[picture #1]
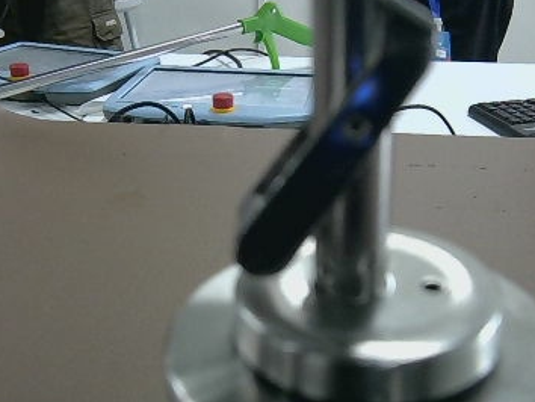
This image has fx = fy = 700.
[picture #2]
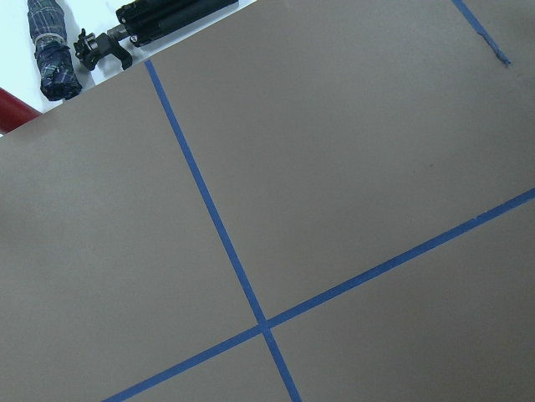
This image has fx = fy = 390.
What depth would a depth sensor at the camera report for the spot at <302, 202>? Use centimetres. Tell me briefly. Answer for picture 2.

That's 47.2 centimeters.

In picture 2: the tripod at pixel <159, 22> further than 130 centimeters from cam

No

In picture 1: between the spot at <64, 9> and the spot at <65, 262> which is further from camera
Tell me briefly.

It would be the spot at <64, 9>.

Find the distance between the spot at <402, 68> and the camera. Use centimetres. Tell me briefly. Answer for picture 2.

The camera is 49.1 centimeters from the spot at <402, 68>.

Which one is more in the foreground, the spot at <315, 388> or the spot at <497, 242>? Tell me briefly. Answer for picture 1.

It looks like the spot at <315, 388> is nearer.

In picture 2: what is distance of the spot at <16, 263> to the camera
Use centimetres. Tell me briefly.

Roughly 51.3 centimeters.

